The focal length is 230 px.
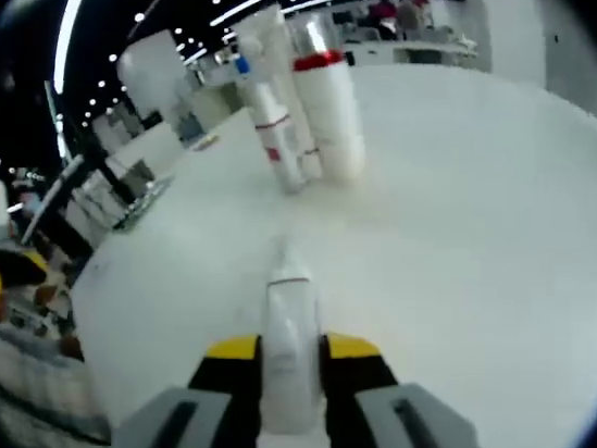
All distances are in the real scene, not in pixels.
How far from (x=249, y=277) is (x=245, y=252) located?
0.030 metres

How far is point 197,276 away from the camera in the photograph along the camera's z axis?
20.1 centimetres

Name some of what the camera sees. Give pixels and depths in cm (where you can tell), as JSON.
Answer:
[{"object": "white table", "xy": [489, 248]}, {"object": "small white bottle", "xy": [289, 340], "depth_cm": 9.8}]

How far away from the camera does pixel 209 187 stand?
1.061ft

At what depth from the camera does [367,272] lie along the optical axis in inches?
6.00

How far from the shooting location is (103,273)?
0.277m

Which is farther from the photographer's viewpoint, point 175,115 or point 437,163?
point 175,115

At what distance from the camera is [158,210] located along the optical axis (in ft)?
1.127

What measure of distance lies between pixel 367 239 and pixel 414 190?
0.238ft

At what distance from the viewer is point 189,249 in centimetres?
23.4

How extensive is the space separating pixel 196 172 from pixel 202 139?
225 mm

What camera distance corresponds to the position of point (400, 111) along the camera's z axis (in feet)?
1.045

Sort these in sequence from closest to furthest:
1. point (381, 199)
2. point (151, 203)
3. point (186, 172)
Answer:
point (381, 199) < point (151, 203) < point (186, 172)

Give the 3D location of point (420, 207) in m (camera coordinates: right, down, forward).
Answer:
(0.105, -0.015, 0.176)

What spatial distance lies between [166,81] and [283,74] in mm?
4609

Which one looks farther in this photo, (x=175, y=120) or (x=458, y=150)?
(x=175, y=120)

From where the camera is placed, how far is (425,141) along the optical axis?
240 millimetres

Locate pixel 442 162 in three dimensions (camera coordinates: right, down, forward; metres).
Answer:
(0.156, -0.068, 0.206)
